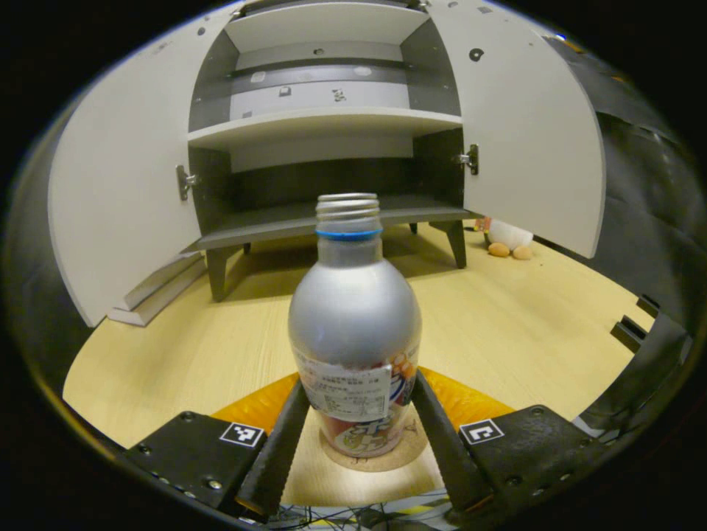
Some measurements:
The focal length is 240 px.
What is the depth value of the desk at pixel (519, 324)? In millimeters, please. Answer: 249
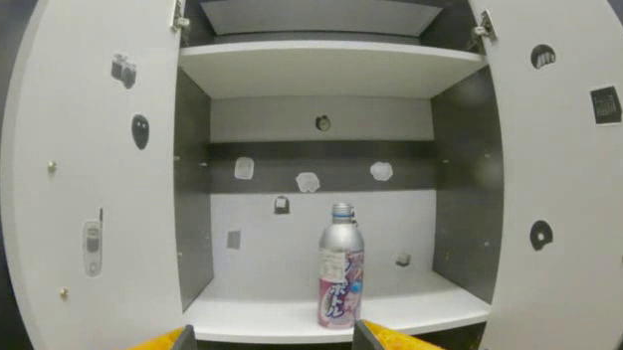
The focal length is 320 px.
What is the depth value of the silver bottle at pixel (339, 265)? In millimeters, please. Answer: 395
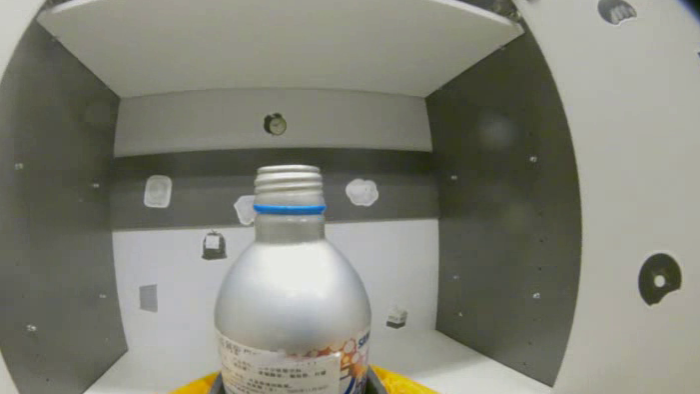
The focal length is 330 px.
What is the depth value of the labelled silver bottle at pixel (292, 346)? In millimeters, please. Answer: 83
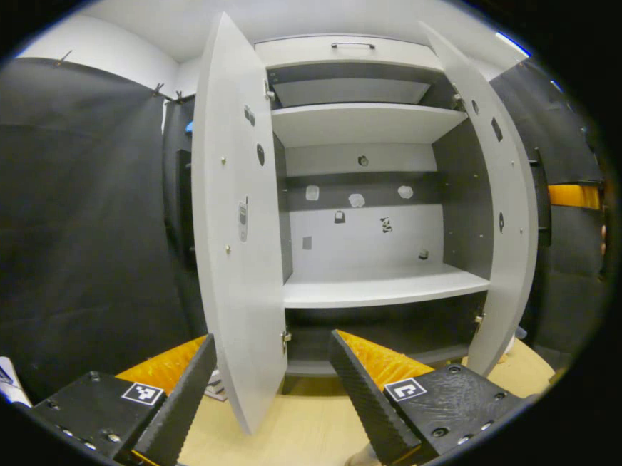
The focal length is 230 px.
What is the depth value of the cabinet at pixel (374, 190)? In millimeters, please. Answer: 661
